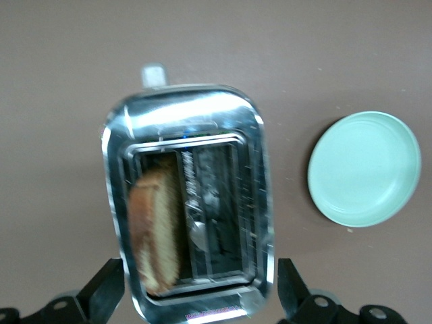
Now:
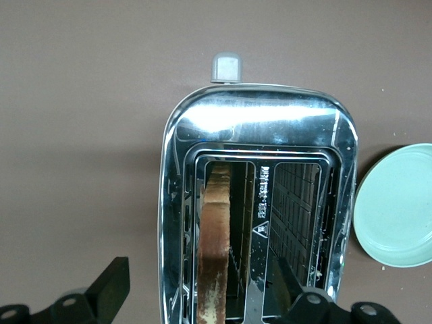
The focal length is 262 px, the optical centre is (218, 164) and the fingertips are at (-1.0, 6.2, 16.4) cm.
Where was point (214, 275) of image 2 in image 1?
[143, 239]
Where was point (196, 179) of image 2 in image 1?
[132, 170]
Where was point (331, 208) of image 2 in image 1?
[249, 179]
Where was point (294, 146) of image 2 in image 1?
[207, 132]
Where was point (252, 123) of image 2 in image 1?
[167, 119]
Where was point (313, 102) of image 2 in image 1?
[214, 94]
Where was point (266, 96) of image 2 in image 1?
[175, 96]
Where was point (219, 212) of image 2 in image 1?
[144, 192]
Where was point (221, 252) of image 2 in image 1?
[145, 220]
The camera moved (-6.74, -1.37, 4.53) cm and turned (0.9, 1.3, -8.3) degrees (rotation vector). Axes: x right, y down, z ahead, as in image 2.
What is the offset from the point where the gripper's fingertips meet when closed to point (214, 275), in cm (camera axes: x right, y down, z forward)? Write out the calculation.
In image 1: (143, 239)
Lens distortion: small
With the camera's turn undone = (143, 239) rotated by (-0.9, -1.3, 8.3) degrees = (126, 232)
Parallax in x = 126 - 214 = -88 px
Pixels from centre = 126 - 218 = -92 px
Depth = (focal length · move right - pixels from centre · move ahead) / parallax = (262 · (-6.74) - (-92) · 4.53) / (-88) = (-1765.88 - (-416.76)) / (-88) = -1349.12 / (-88) = 15.3 cm
Right of the camera = (x - centre x) · depth / focal length = (214 - 218) · 15.3 / 262 = -0.2 cm
Down from the camera = (y - centre y) · depth / focal length = (275 - 164) · 15.3 / 262 = 6.5 cm
From the fingertips = (right, down, depth) - fingertips = (-0.2, 6.5, 15.3) - (-1.0, 6.2, 16.4) = (0.8, 0.3, -1.1) cm
Would closing now pinch that exact spot? yes
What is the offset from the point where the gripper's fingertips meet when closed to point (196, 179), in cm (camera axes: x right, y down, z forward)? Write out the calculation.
In image 1: (132, 170)
Lens distortion: small
With the camera's turn undone = (132, 170) rotated by (-0.9, -1.3, 8.3) degrees = (125, 161)
Parallax in x = 125 - 196 = -71 px
Pixels from centre = 125 - 218 = -93 px
Depth = (focal length · move right - pixels from centre · move ahead) / parallax = (262 · (-6.74) - (-93) · 4.53) / (-71) = (-1765.88 - (-421.29)) / (-71) = -1344.59 / (-71) = 18.9 cm
Right of the camera = (x - centre x) · depth / focal length = (196 - 218) · 18.9 / 262 = -1.6 cm
Down from the camera = (y - centre y) · depth / focal length = (179 - 164) · 18.9 / 262 = 1.1 cm
From the fingertips = (right, down, depth) - fingertips = (-1.6, 1.1, 18.9) - (-1.0, 6.2, 16.4) = (-0.6, -5.1, 2.5) cm
Would closing now pinch that exact spot? no
